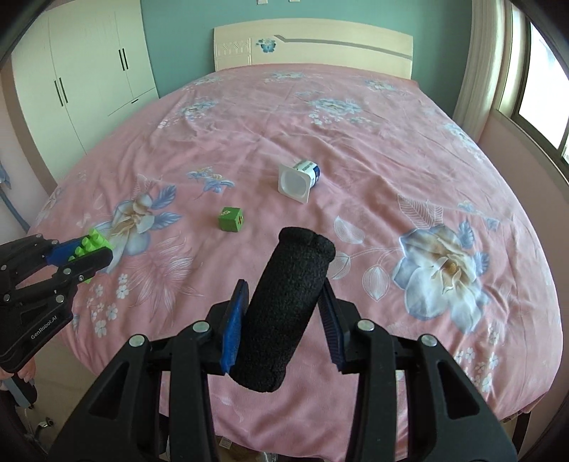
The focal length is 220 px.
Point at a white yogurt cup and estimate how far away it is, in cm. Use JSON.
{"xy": [299, 178], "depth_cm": 36.2}
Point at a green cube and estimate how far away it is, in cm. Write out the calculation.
Pixel: (230, 219)
Edge pixels: (229, 231), (231, 207)
Span in pixels = √((231 - 229)² + (231 - 207)²) = 24 px
Physical span ≈ 4.0 cm
Distance from the camera = focal length × physical span / span in pixels = 220 × 4.0 / 24 = 36.7 cm
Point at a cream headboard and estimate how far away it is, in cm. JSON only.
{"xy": [313, 46], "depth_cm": 132.4}
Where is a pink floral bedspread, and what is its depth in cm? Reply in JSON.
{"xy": [391, 142], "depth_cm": 53.6}
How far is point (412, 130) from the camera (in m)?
0.61
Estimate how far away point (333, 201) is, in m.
0.39
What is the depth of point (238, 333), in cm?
8.8
